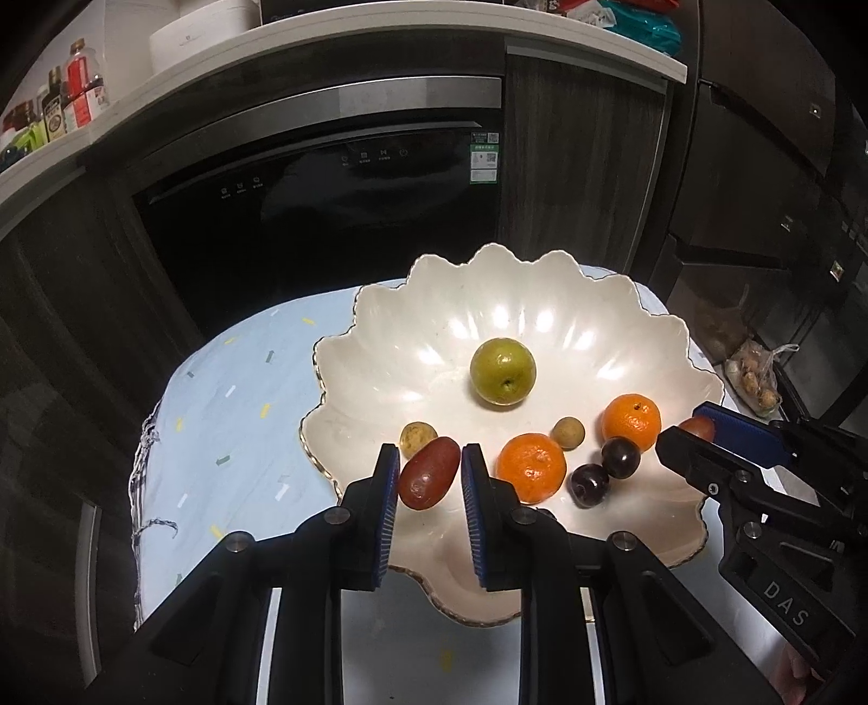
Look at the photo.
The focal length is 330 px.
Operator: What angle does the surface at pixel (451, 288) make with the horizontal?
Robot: 46 deg
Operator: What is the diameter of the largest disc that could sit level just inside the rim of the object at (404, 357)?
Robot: 26.5 cm
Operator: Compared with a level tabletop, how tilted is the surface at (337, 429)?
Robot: 58 deg
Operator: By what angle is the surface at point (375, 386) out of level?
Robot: 53 deg
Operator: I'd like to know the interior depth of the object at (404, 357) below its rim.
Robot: 6.1 cm
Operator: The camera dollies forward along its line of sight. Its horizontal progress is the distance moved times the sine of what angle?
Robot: 43 deg
